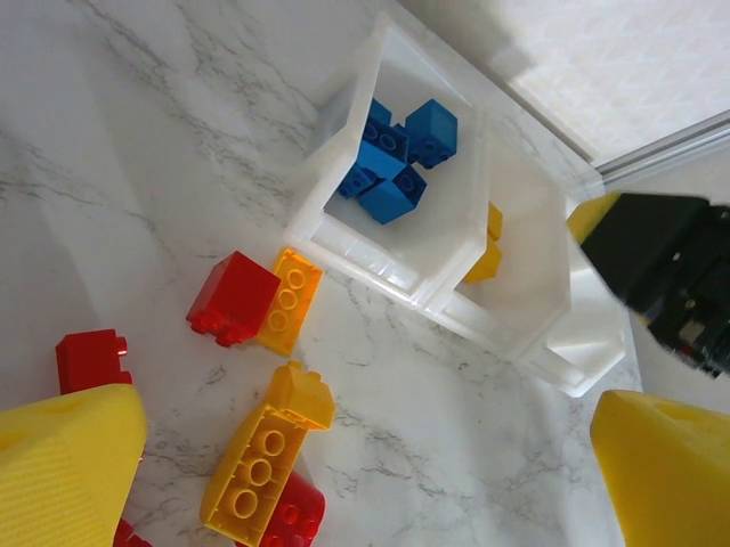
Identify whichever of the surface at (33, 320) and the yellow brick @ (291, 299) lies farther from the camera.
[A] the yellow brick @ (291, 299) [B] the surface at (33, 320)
A
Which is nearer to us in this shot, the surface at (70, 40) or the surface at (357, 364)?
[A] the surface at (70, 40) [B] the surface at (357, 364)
A
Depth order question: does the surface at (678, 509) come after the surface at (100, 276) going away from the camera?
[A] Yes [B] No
B
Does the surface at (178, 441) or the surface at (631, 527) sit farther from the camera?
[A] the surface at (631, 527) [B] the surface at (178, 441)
B
